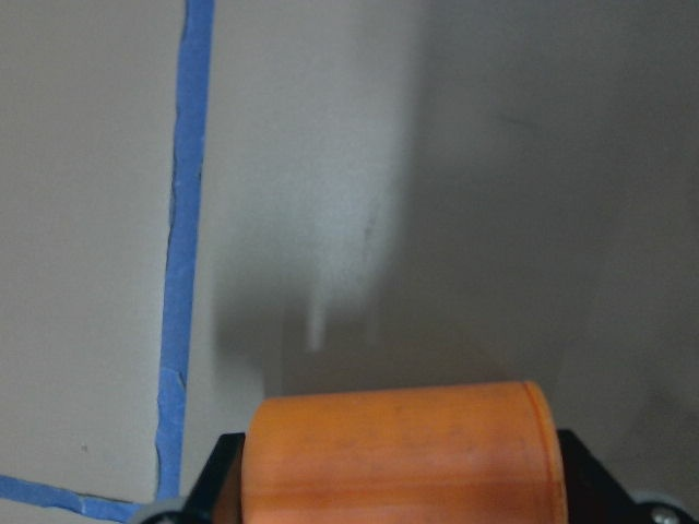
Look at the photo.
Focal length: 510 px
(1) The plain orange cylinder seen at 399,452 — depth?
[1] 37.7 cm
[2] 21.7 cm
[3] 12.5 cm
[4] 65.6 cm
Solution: [3]
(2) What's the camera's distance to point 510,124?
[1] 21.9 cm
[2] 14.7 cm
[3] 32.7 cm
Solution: [2]
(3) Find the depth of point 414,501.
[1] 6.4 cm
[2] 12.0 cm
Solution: [2]
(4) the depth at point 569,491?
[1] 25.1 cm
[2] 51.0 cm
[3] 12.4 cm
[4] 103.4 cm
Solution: [3]
